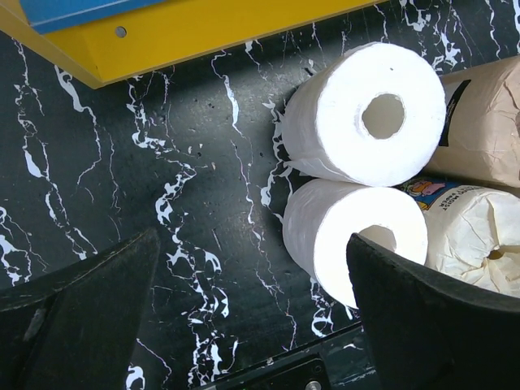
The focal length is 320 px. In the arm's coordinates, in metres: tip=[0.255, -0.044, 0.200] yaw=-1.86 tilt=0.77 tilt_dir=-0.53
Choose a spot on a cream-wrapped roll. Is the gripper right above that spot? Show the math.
Cream-wrapped roll: pixel (479, 146)
Spot straight below the gripper: (214, 192)
Offset right in the image ≈ 0.207 m
Offset up in the image ≈ 0.046 m
Image right, in the arm's axes = (cos(yaw), sin(yaw)) = (cos(-1.86), sin(-1.86)) = (-0.285, -0.958)
Image up, in the arm's axes = (-sin(yaw), cos(yaw)) = (0.958, -0.285)
Move = offset right × image right + offset up × image up = 0.207 × (-0.285, -0.958) + 0.046 × (0.958, -0.285) = (-0.015, -0.211) m
Goal = tip + move = (0.255, -0.044) + (-0.015, -0.211) = (0.240, -0.255) m
Length of the move = √((-0.015)² + (-0.211)²) = 0.212 m
Lined up (within 0.02 m)? 0.212 ≥ 0.02, so no
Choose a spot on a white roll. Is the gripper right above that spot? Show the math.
White roll: pixel (361, 123)
Spot straight below the gripper: (214, 192)
Offset right in the image ≈ 0.104 m
Offset up in the image ≈ 0.062 m
Image right, in the arm's axes = (cos(yaw), sin(yaw)) = (cos(-1.86), sin(-1.86)) = (-0.285, -0.958)
Image up, in the arm's axes = (-sin(yaw), cos(yaw)) = (0.958, -0.285)
Move = offset right × image right + offset up × image up = 0.104 × (-0.285, -0.958) + 0.062 × (0.958, -0.285) = (0.030, -0.117) m
Goal = tip + move = (0.255, -0.044) + (0.030, -0.117) = (0.285, -0.161) m
Length of the move = √(0.030² + (-0.117)²) = 0.121 m
Lined up (within 0.02 m)? 0.121 ≥ 0.02, so no
